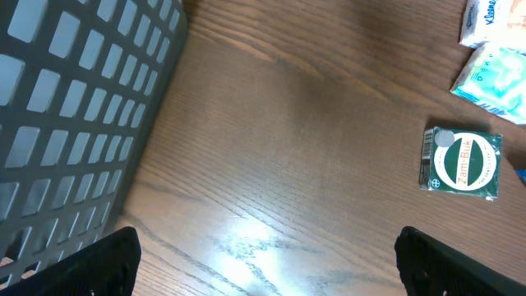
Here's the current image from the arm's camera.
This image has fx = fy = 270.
To grasp the teal packet at <490, 83>, the jaws have to slide right.
Straight-line range from the fingertips to the green Zam-Buk box at <461, 152>: 25.2cm.
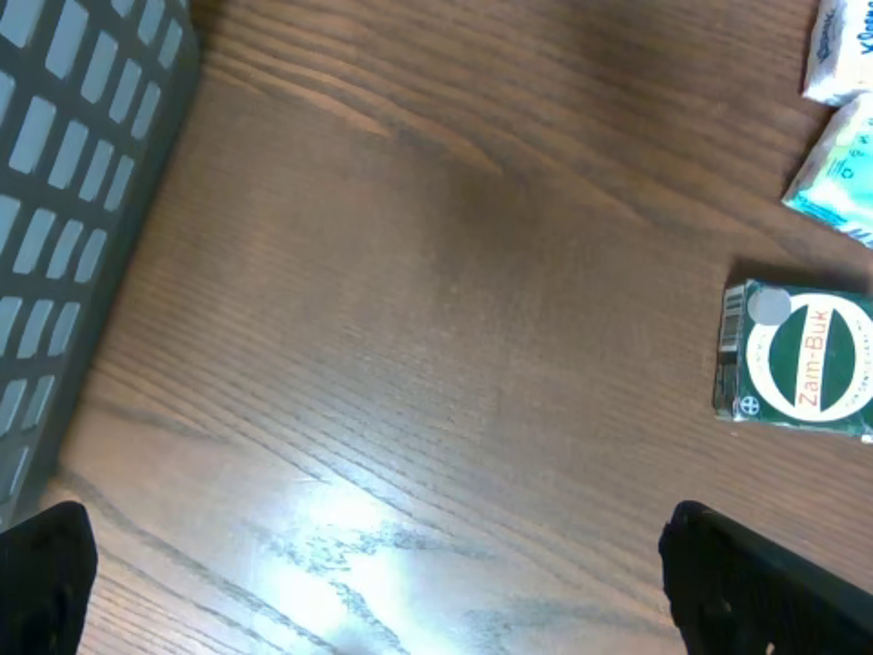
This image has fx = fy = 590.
To grasp the teal packet at <870, 188>, the jaws have to slide right.
Straight-line range from the fingertips to the green round-label Zam-Buk box at <806, 337>: 25.3cm.
